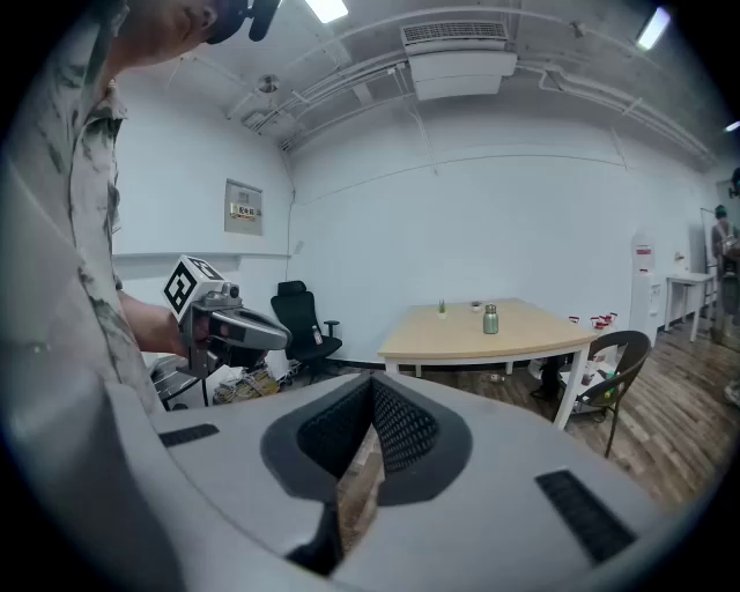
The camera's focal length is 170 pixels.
Determine whether the surface at (400, 267) or the surface at (420, 332) is closer to the camera. Tell me briefly.
Answer: The surface at (420, 332), by the look of it.
From the camera, how far is the surface at (485, 169), in feet? Tell me briefly.
Answer: 4.5 ft or so.
Find the distance between the surface at (340, 184) and the camera. Measure in feet. Answer in a sentence.
Answer: It's roughly 6.4 ft from the lens.
quick q: the surface at (282, 193) under 10 ft from the cam? Answer yes or no.
Answer: Yes.
Depth of the surface at (518, 245) from the viewer, in feet? Tell me briefly.
Answer: Depth: 4.5 ft.
Estimate, in the real 3D scene, the distance from the surface at (400, 267) to the surface at (485, 169). Measure in feet. Tell me briefly.
Answer: Just about 4.6 ft.
how far away is the surface at (482, 286) from the camera in this shot
Measure in feet. Answer in a sentence.
Answer: That's 5.1 ft.
